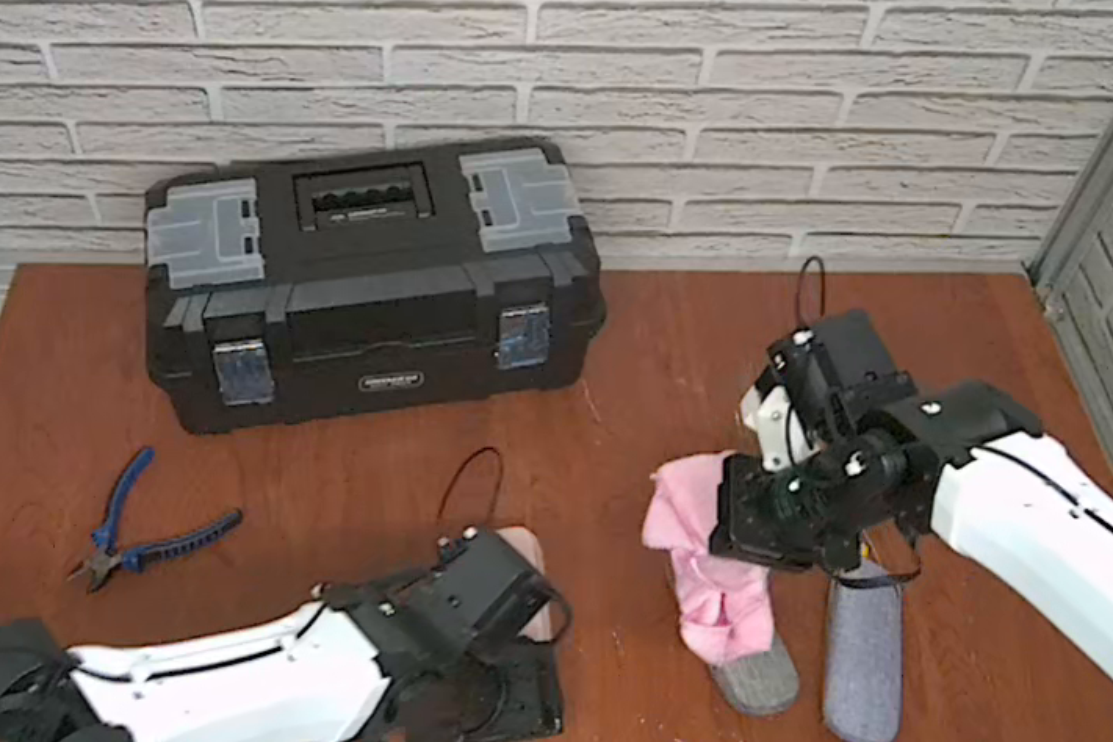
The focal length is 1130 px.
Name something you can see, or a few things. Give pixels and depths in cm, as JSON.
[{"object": "black plastic toolbox", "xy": [362, 282], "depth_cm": 97.4}, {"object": "blue handled pliers", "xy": [104, 559], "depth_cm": 98.6}]
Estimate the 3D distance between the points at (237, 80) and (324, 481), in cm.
39.6
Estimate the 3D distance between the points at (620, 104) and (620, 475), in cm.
36.5
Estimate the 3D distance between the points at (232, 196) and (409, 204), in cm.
16.1
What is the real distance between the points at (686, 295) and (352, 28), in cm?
44.6
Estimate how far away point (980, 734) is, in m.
0.91
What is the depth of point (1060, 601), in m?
0.54
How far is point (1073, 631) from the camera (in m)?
0.54
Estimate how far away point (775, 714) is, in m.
0.91
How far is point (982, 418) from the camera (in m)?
0.60
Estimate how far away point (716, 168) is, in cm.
118.3
